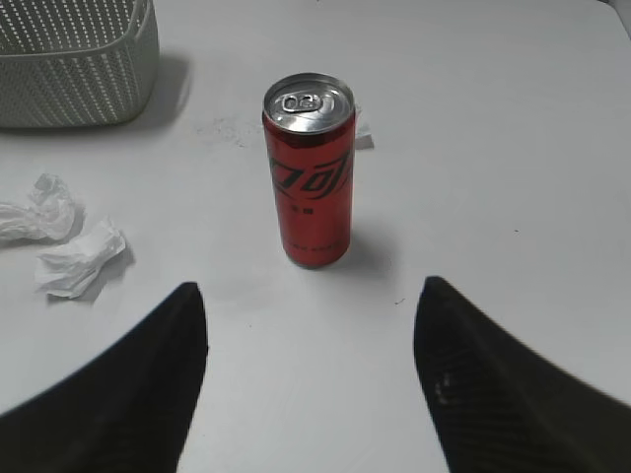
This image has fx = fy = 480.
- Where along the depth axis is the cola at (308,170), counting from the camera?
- 0.289 m.
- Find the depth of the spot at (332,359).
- 0.335 m.
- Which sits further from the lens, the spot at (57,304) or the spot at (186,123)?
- The spot at (186,123).
